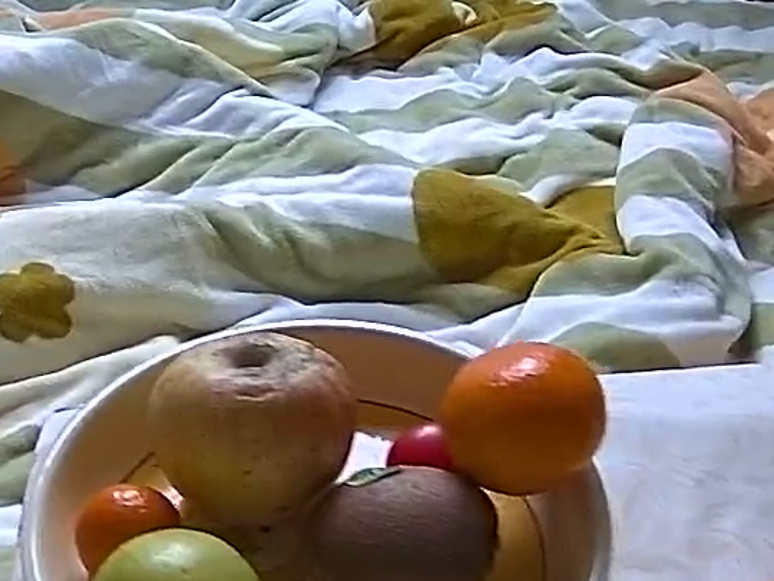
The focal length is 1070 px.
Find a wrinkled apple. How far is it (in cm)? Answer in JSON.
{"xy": [254, 426], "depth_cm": 33.9}
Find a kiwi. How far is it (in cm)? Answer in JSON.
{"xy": [404, 537], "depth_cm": 33.0}
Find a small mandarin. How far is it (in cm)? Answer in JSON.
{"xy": [125, 522], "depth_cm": 33.7}
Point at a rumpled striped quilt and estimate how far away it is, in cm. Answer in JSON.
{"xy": [79, 171], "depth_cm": 88.9}
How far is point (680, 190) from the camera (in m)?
0.829
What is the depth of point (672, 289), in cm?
69.7
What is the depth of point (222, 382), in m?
0.346
